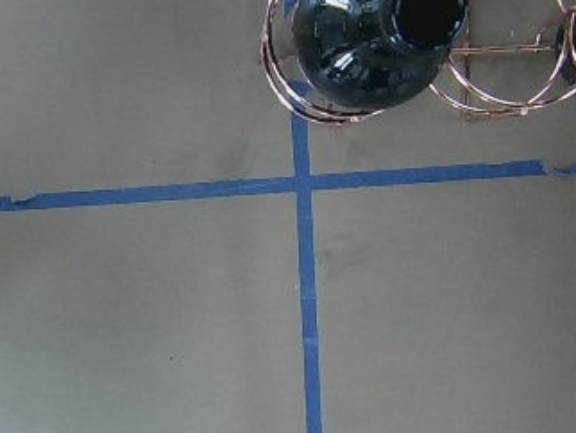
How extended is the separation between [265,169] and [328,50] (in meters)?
0.175

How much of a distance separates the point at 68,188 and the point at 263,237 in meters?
0.130

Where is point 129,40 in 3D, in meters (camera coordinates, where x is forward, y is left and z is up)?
(0.531, 0.100, 0.112)

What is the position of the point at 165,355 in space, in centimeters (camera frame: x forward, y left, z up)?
(54.2, 8.1, -9.2)

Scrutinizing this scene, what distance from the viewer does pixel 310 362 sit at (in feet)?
1.800

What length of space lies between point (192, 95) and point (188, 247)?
0.319ft

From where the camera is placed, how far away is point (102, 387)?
0.540 m

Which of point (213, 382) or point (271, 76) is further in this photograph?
point (213, 382)

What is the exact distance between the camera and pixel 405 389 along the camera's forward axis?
0.553 meters

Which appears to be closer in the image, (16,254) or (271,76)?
(271,76)

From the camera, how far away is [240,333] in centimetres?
54.4

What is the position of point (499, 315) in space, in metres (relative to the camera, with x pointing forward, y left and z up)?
(0.555, -0.138, -0.065)

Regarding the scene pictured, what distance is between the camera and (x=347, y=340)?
0.549 meters

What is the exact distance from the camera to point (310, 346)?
54.8 centimetres

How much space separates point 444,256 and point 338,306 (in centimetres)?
7.5

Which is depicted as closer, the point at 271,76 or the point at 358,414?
the point at 271,76

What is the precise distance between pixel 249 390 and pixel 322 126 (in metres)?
0.180

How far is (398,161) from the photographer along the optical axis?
546mm

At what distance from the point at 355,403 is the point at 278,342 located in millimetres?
66

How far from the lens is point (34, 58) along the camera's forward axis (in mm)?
528

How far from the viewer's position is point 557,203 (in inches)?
21.82
